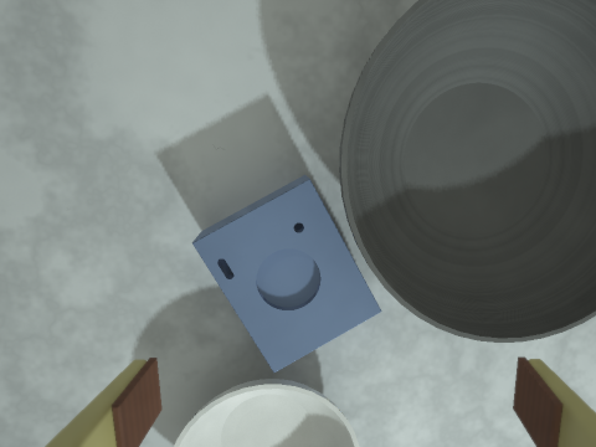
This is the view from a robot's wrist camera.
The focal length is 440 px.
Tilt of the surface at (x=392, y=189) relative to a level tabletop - 29 deg
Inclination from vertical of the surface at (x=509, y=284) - 45 deg
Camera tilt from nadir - 10 deg
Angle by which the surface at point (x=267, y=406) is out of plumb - 89 deg
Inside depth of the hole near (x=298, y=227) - 10 mm
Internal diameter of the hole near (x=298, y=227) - 6 mm
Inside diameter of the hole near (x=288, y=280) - 38 mm
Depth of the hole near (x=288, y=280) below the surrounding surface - 6 mm
